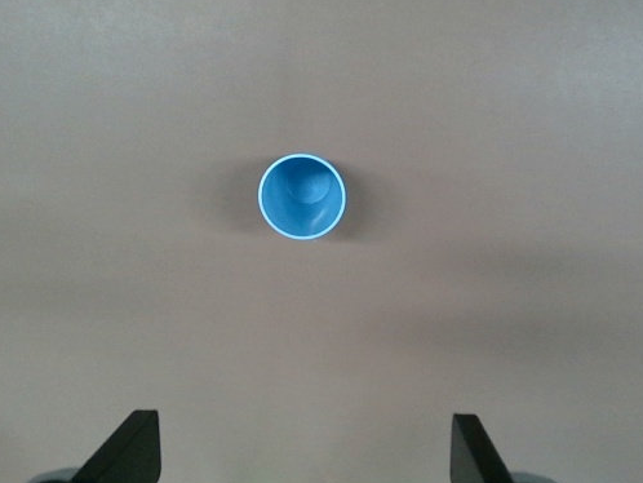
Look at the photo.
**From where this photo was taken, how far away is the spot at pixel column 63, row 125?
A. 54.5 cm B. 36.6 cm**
A

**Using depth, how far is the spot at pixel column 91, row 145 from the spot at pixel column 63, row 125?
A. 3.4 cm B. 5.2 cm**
A

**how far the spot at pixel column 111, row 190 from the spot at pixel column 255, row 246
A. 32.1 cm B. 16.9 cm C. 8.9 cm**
B

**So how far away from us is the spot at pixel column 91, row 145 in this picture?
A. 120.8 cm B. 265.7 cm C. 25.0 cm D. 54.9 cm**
D

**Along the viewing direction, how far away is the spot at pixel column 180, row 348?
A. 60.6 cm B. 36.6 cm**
A

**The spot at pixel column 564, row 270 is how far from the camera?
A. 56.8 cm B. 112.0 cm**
A

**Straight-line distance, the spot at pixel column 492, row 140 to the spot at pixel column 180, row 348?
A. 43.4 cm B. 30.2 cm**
A

